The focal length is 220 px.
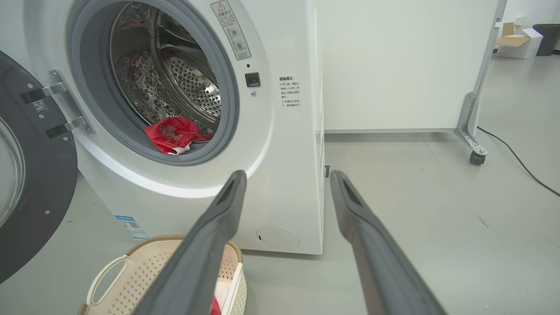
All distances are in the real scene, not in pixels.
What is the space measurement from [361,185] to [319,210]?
0.367 meters

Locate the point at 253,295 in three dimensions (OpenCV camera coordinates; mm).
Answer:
(-59, 316, 477)

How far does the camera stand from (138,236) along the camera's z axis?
1.977ft

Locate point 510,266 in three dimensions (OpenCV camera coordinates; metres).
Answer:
(0.526, 0.253, 0.457)

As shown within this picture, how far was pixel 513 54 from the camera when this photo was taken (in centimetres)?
193.6

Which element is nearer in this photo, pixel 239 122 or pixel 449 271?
pixel 239 122

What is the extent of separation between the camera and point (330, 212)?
652 mm

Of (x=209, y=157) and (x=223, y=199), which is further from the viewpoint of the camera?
(x=209, y=157)

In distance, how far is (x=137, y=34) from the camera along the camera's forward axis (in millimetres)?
532

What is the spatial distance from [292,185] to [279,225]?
0.125 metres

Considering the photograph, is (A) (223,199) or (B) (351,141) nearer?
(A) (223,199)

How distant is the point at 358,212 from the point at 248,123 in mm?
308

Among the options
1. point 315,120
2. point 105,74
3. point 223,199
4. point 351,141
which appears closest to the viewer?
point 223,199

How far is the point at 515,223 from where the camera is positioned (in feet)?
1.786

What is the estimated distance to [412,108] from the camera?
2.773 ft

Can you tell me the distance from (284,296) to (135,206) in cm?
41.3

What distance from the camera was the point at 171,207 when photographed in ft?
1.638

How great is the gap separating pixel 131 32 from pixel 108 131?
0.247 meters

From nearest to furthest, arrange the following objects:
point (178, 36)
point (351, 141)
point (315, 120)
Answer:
point (315, 120)
point (178, 36)
point (351, 141)

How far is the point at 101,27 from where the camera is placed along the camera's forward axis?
356 millimetres

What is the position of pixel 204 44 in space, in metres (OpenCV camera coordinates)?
(-0.104, -0.155, 0.300)

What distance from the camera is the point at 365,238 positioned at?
6.9cm

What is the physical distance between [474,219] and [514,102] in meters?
1.053
